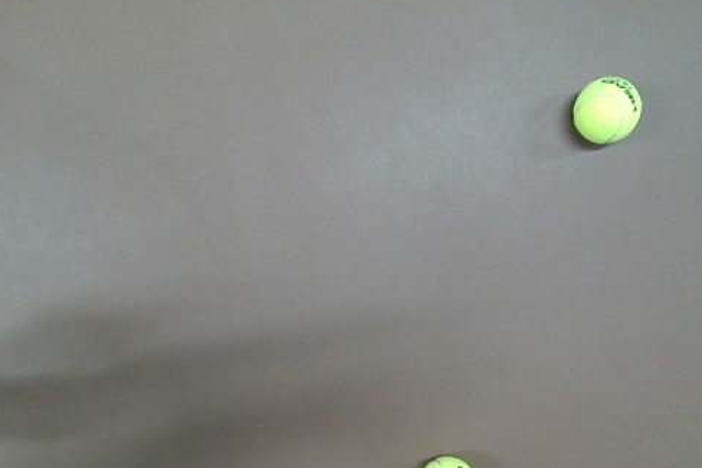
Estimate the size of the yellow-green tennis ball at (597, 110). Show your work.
Actual size ≈ 6.5 cm
Edges: (573, 110), (640, 110)
Size in the image = 640 − 573 = 67 px
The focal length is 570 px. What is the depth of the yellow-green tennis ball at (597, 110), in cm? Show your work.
Distance from the camera = focal length × actual size / size in the image = 570 × 6.5 / 67 = 55.3 cm
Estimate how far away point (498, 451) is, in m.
0.692
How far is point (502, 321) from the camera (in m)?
0.664
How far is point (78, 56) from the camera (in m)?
0.624
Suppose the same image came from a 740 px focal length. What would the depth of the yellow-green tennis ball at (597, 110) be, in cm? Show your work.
Distance from the camera = focal length × actual size / size in the image = 740 × 6.5 / 67 = 71.8 cm
